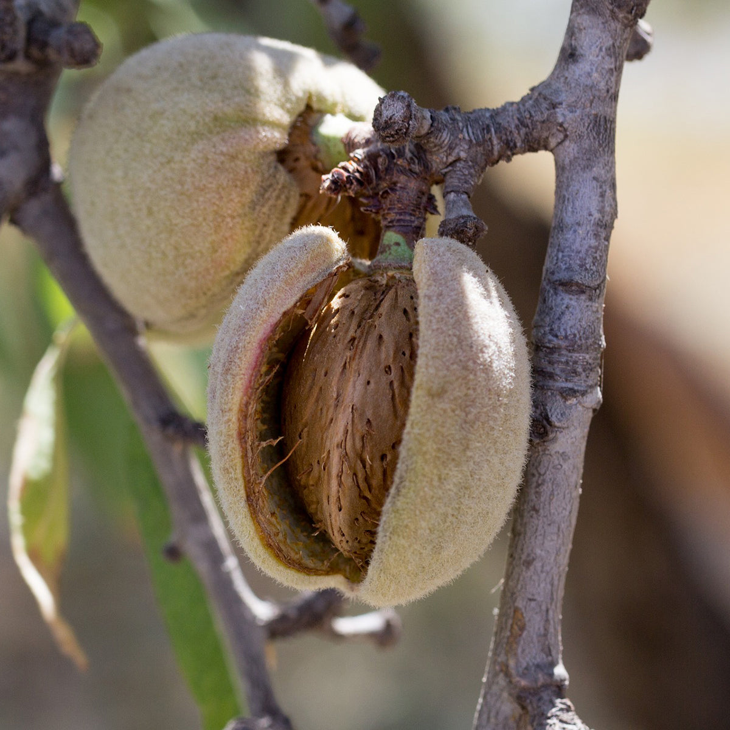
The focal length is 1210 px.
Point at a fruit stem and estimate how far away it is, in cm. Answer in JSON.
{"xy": [331, 139], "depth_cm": 13.3}
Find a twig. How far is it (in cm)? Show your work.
Location: (333, 623)
Edges: (274, 613), (400, 628)
Apparent size = √((400 - 274)² + (628 - 613)²) = 127 px
True size ≈ 1.7 cm
Depth = focal length · true size / apparent size = 1210 · 1.7 / 127 = 16.2 cm
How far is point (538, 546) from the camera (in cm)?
11.4
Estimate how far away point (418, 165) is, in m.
0.120
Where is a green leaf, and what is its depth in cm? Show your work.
Location: (43, 493)
Edges: (55, 335), (81, 668)
Apparent size = √((81 - 55)² + (668 - 335)²) = 334 px
True size ≈ 4.6 cm
Depth = focal length · true size / apparent size = 1210 · 4.6 / 334 = 16.7 cm
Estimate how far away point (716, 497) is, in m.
0.193
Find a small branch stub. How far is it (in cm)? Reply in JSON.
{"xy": [62, 44], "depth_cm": 14.1}
